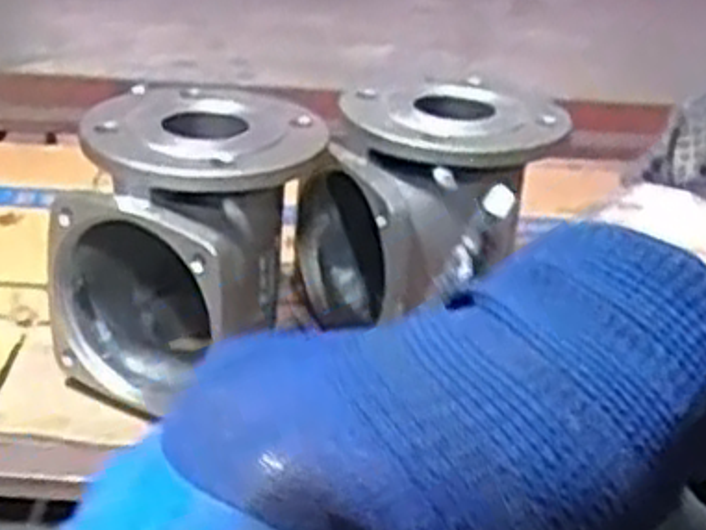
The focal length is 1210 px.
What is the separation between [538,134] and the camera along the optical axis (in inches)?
36.38

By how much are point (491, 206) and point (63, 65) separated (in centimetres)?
201.9

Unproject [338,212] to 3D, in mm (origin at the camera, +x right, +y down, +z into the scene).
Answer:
(-13, -45, 1030)

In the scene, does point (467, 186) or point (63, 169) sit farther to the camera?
point (63, 169)

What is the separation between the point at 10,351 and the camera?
38.69 inches

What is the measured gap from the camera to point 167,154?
0.826 meters

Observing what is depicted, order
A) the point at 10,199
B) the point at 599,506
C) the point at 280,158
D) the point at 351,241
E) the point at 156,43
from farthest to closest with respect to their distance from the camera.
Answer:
the point at 156,43 → the point at 10,199 → the point at 351,241 → the point at 280,158 → the point at 599,506

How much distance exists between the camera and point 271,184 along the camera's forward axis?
2.754 ft

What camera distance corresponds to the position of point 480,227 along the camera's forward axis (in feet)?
1.046

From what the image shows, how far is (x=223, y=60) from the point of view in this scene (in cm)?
233.8

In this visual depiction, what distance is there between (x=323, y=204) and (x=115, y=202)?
24.3 cm

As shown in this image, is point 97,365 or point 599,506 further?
point 97,365

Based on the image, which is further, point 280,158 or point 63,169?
point 63,169

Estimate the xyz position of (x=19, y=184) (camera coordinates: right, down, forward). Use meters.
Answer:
(-0.355, -0.085, 1.263)

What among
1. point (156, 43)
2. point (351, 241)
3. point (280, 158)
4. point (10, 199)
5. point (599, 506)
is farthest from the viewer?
point (156, 43)

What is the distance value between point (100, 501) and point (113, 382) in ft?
2.249

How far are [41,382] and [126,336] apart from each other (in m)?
0.075

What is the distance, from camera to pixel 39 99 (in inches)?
61.70

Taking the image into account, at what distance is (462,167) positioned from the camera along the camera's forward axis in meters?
0.912

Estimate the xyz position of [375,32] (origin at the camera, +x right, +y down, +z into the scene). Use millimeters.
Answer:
(47, -486, 2512)

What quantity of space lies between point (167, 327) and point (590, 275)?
77.3 cm

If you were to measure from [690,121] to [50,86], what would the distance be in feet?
4.513

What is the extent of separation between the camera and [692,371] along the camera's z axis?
23.3 cm
